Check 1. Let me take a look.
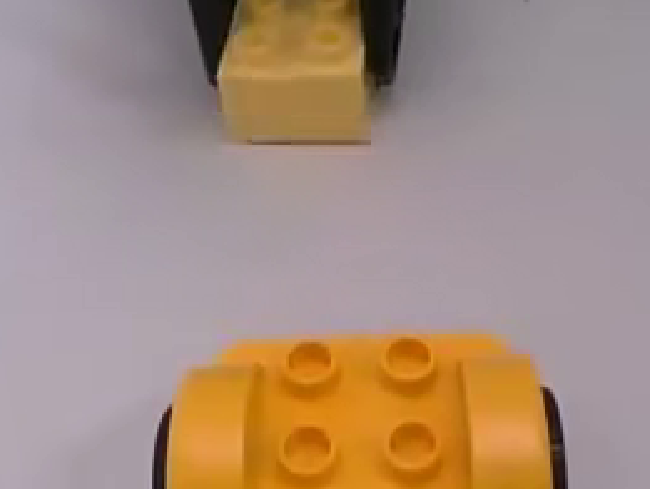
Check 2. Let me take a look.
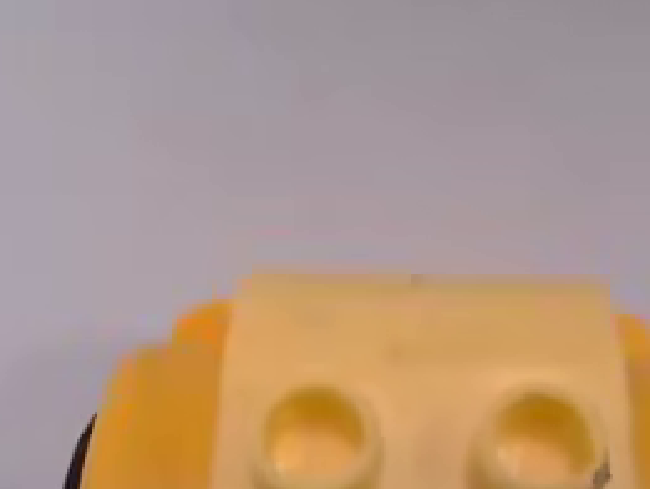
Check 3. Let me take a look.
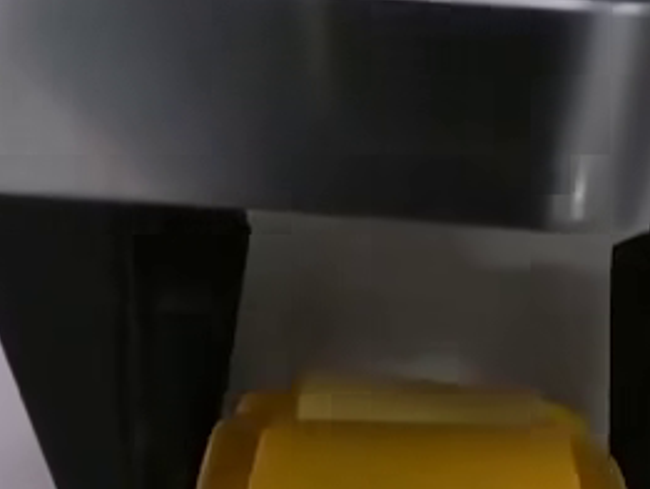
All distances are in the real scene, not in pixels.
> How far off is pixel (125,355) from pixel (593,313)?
3.8 inches
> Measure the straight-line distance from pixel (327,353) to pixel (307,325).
0.2 inches
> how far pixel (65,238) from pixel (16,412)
2.9 inches
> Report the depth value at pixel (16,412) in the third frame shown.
6.1 inches
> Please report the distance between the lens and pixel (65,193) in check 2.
5.3 inches
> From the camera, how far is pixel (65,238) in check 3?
3.6 inches
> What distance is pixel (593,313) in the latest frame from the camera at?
6.6 inches
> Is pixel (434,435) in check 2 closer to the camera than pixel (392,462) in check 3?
yes
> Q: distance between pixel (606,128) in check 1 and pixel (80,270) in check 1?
4.8 inches
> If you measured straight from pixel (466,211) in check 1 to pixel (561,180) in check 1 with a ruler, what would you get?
0.9 inches
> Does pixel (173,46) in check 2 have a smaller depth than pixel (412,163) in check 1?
yes
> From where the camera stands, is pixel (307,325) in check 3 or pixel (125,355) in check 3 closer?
pixel (125,355) in check 3
